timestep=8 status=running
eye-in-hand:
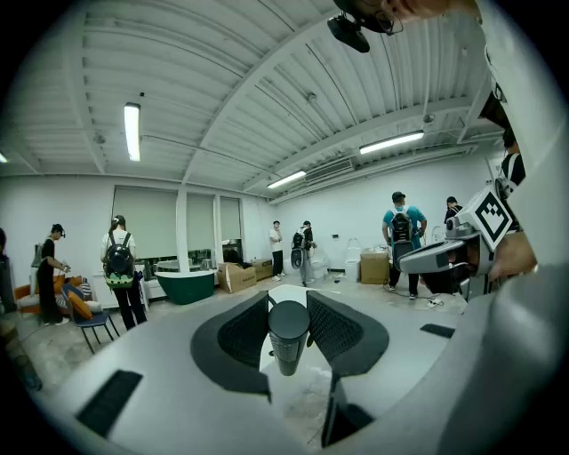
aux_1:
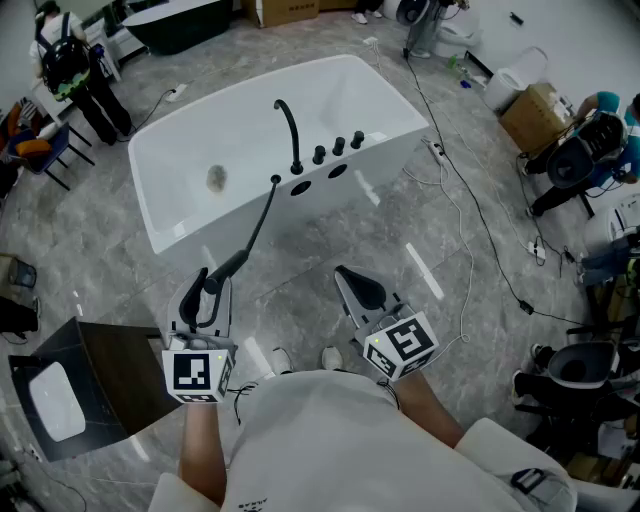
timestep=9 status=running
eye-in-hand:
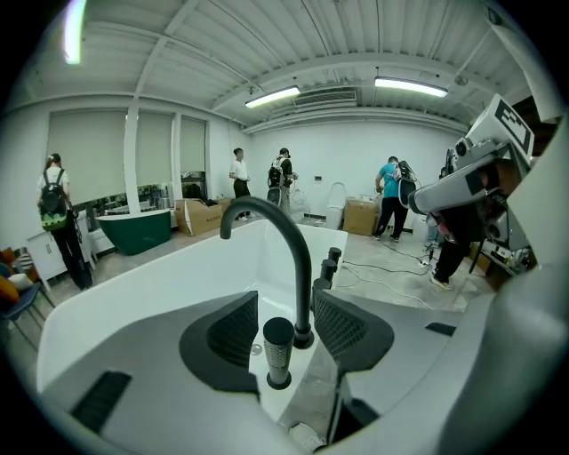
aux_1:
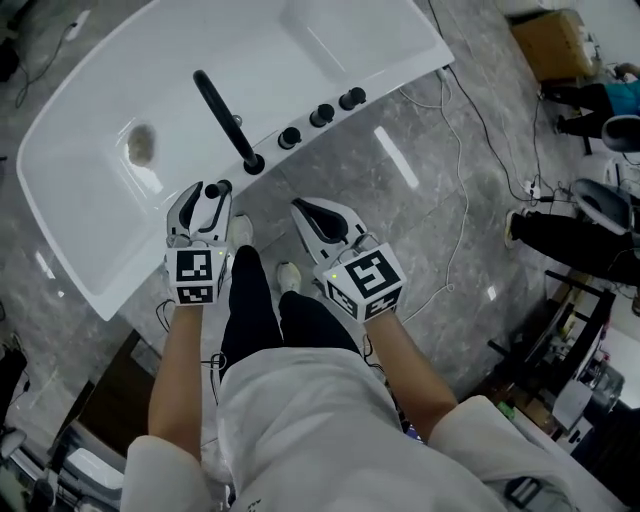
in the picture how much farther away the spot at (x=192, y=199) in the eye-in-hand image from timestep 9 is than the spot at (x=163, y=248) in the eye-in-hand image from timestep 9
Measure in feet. roughly 1.5ft
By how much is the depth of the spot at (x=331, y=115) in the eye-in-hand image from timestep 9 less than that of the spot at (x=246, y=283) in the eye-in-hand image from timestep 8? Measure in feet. 2.5ft
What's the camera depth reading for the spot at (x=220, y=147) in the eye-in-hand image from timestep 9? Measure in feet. roughly 9.4ft
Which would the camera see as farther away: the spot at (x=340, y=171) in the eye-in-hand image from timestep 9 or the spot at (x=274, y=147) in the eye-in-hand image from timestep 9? the spot at (x=274, y=147) in the eye-in-hand image from timestep 9
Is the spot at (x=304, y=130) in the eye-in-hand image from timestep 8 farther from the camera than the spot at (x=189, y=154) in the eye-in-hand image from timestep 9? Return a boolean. false
